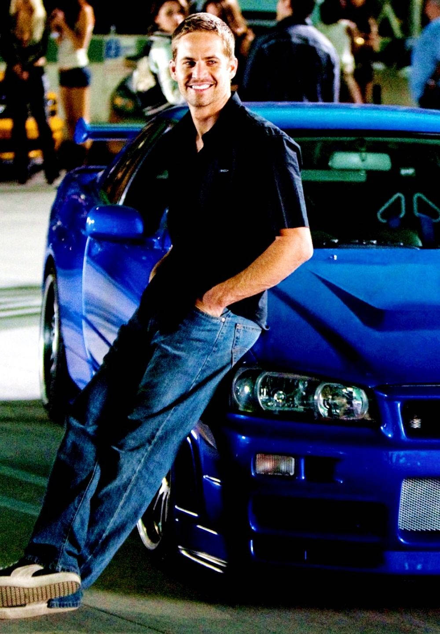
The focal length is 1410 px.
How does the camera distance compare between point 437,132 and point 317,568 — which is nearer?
point 317,568

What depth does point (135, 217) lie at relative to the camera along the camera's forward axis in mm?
4895

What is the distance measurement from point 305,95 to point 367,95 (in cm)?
804

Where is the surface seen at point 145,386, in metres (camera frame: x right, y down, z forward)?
(-0.21, 0.19, 3.93)

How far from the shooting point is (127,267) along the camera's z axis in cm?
502

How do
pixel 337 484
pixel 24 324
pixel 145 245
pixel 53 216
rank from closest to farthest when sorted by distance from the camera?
pixel 337 484 < pixel 145 245 < pixel 53 216 < pixel 24 324

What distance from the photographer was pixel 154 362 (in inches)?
155

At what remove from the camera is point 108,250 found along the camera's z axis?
530cm

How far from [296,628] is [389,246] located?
5.35 feet

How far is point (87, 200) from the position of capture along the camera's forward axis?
6.31 metres

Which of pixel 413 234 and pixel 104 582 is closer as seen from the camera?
pixel 104 582

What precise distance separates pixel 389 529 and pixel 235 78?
8.68m

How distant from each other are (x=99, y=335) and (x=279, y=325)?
1313mm

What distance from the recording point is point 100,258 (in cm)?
534

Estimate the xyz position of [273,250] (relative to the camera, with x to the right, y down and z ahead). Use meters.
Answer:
(0.14, -0.18, 3.81)

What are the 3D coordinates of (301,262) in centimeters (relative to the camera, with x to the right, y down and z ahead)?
(22, -15, 388)

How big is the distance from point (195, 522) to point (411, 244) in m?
1.57

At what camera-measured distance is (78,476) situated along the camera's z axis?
12.9 feet

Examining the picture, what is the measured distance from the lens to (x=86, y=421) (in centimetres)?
397

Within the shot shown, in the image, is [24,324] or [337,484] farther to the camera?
[24,324]

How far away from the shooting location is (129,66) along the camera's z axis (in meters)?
17.2

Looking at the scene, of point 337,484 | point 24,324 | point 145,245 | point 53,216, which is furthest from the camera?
point 24,324

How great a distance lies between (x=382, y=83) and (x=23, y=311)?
1066cm
